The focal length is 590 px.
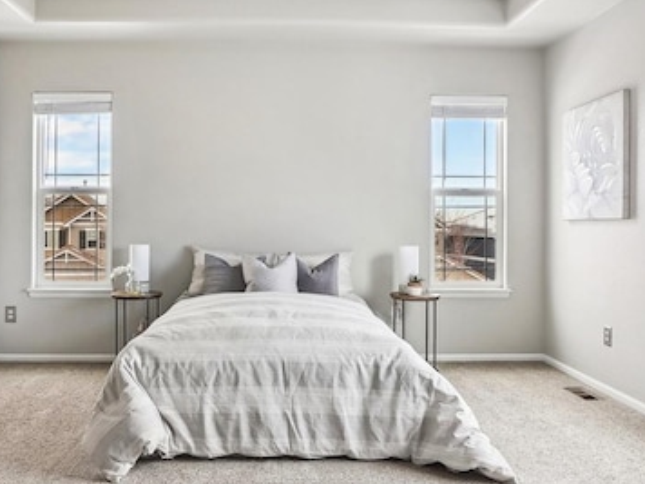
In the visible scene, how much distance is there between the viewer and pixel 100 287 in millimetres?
4765

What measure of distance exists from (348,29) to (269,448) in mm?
3077

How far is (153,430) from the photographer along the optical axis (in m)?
2.63

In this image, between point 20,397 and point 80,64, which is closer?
point 20,397

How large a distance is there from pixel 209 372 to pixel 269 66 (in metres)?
2.85

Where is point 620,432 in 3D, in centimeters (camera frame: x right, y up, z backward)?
(158, -101, -327)

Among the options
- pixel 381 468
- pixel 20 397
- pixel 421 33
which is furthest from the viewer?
pixel 421 33

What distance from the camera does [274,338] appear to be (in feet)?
9.65

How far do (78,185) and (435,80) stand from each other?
3056 millimetres

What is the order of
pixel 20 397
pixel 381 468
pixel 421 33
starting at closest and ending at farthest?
pixel 381 468 < pixel 20 397 < pixel 421 33

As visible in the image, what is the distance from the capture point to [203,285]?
4396 millimetres

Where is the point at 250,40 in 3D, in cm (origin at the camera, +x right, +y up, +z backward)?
(-58, 161, -469)

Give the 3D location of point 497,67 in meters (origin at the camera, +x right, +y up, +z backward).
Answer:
(1.43, 1.43, -4.94)

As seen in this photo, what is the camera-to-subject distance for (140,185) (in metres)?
4.75

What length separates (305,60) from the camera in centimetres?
480

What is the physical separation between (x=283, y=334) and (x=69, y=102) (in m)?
3.03

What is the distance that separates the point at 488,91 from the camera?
4.93 meters

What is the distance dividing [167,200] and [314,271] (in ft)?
4.46

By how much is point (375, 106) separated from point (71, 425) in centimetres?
323

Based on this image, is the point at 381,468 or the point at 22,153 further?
the point at 22,153

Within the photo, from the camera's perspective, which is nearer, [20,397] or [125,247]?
[20,397]

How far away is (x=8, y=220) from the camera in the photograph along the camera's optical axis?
15.4 feet

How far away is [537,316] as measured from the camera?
499cm
